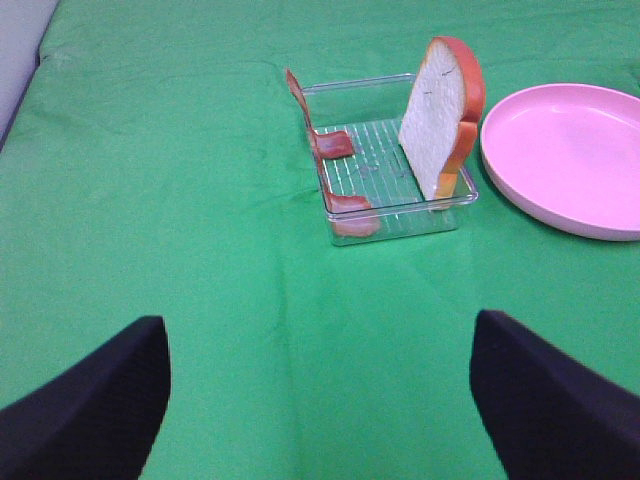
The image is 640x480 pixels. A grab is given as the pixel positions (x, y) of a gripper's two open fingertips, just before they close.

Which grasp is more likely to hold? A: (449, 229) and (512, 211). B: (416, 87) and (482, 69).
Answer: B

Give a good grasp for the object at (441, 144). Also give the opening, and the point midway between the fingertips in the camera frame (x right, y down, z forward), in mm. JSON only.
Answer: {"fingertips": [[295, 191], [340, 183]], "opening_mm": 45, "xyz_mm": [0, -29, 471]}

